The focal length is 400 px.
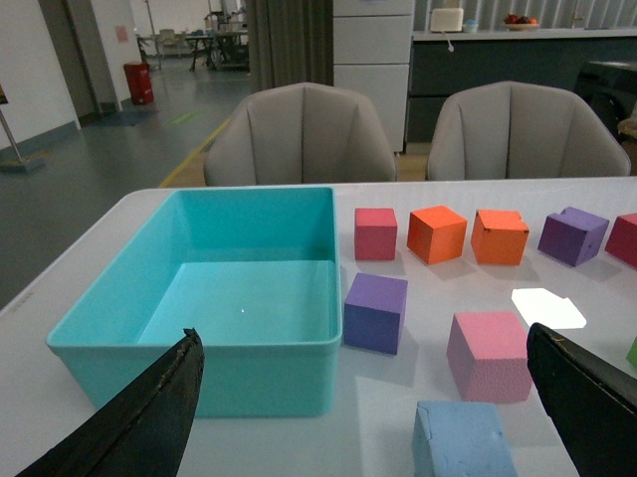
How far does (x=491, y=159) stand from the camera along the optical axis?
1045 millimetres

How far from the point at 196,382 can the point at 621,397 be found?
0.088 meters

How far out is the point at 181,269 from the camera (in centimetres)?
58.2

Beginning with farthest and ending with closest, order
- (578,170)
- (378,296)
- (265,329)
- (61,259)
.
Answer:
(578,170)
(61,259)
(265,329)
(378,296)

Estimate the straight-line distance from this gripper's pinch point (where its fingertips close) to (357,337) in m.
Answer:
0.337

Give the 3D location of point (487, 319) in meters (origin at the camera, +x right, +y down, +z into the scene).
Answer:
(0.162, 0.072, 0.379)

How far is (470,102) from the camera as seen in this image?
3.329 ft

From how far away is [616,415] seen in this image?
7.3 cm

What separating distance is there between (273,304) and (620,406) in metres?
0.456

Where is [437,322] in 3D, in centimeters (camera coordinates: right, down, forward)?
(14.2, 9.3, 47.4)

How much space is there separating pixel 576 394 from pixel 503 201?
77.3 cm

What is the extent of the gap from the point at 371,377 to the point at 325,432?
3.08 inches

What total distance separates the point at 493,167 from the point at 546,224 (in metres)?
0.517

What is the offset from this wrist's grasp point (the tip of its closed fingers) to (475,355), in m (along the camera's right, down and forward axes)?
(0.127, 0.074, 0.239)

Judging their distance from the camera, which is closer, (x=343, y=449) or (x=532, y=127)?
(x=343, y=449)

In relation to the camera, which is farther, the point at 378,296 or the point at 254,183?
the point at 254,183

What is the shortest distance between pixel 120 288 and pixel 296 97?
0.791 metres

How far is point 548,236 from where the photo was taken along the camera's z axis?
1.917ft

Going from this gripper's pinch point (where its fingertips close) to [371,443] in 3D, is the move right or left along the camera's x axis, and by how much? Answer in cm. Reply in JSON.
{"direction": "right", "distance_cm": 3.8}

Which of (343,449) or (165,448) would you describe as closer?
(165,448)

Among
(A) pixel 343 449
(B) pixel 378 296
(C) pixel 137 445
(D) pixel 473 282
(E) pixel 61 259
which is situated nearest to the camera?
(C) pixel 137 445

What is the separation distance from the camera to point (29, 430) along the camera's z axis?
367 mm

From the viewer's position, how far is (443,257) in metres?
0.581

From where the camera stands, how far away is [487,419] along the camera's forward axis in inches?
11.27

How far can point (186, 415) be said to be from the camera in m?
0.089

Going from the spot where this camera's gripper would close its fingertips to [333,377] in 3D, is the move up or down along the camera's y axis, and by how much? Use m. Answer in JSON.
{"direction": "down", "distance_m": 0.092}

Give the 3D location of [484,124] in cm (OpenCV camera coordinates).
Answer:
(42.9, -31.0, 102.1)
